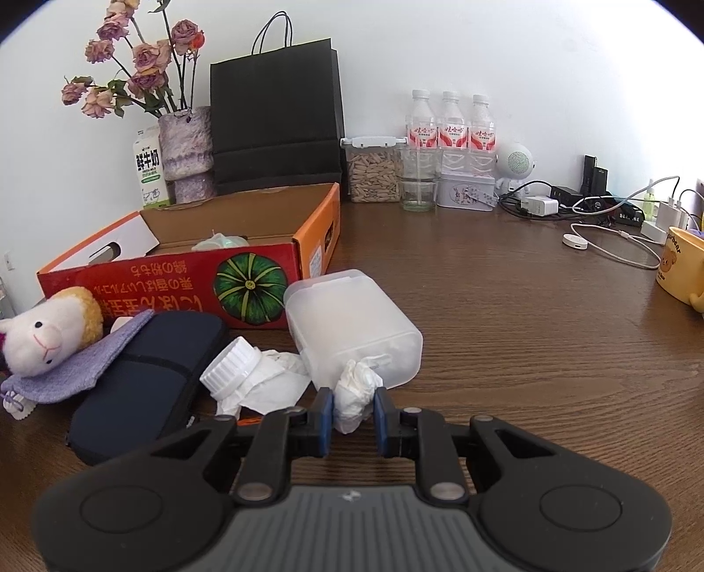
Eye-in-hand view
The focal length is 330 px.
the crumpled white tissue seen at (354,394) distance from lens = 4.9 inches
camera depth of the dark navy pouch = 6.5 inches
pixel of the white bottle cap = (231,367)
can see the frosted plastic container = YES
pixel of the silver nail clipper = not in the image
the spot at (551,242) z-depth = 16.0 inches
